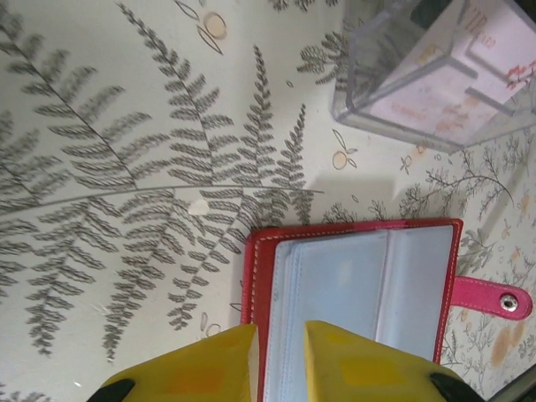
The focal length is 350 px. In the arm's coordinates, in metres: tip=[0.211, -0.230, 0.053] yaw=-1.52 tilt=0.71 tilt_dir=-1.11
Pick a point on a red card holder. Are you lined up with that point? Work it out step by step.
Red card holder: pixel (505, 301)
Going straight down, the gripper lands at: (213, 293)
Gap right in the image ≈ 0.185 m
Gap up in the image ≈ -0.047 m
Image right, in the arm's axes = (cos(yaw), sin(yaw)) = (cos(-1.52), sin(-1.52)) = (0.051, -0.999)
Image up, in the arm's axes = (-sin(yaw), cos(yaw)) = (0.999, 0.051)
Move = gap right · image right + gap up · image up = 0.185 · (0.051, -0.999) + (-0.047) · (0.999, 0.051) = (-0.038, -0.187) m
Target = tip + move = (0.211, -0.230) + (-0.038, -0.187) = (0.173, -0.417) m
Length of the move = √((-0.038)² + (-0.187)²) = 0.191 m
Lined up (within 0.02 m)? 0.191 ≥ 0.02, so no
